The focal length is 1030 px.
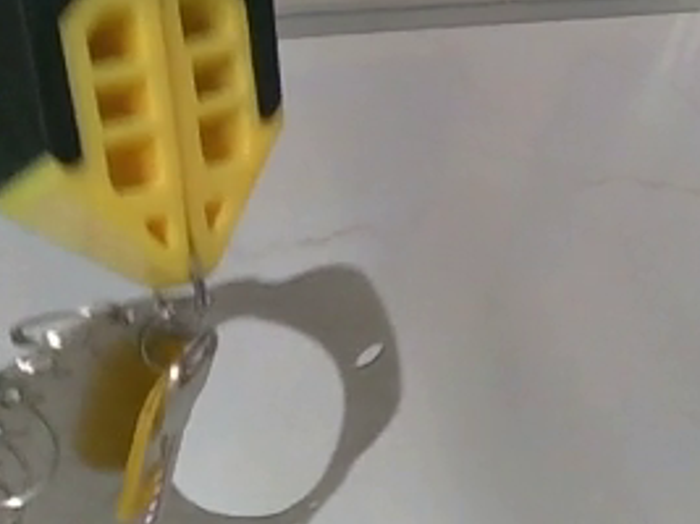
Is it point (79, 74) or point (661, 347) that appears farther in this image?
point (661, 347)

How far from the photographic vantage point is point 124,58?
0.191 m

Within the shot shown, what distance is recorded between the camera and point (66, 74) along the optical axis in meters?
0.182

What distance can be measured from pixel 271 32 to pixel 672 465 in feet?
1.398

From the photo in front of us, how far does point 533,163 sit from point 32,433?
1.730 ft

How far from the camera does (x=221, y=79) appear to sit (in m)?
0.205

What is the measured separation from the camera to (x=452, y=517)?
20.52 inches

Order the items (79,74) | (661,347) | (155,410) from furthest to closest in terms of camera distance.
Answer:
(661,347)
(155,410)
(79,74)

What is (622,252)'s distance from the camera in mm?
655

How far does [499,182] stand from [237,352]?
0.220 meters

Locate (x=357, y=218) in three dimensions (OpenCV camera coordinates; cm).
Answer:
(0.6, -2.8, 64.6)

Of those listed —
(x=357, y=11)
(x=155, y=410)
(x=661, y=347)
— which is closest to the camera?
(x=155, y=410)

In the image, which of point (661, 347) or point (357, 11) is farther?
point (357, 11)

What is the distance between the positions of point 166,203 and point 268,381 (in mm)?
370

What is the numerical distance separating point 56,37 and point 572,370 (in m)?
0.457

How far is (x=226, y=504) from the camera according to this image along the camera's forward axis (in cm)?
51.3

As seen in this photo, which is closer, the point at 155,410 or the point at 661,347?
the point at 155,410

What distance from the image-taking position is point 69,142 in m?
0.185

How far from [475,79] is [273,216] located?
8.28 inches

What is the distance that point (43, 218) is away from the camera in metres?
0.203

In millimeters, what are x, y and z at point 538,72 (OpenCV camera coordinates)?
(144, -145, 770)

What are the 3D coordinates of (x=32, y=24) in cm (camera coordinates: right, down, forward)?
(-5.4, -4.0, 17.7)

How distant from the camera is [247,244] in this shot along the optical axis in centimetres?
62.3
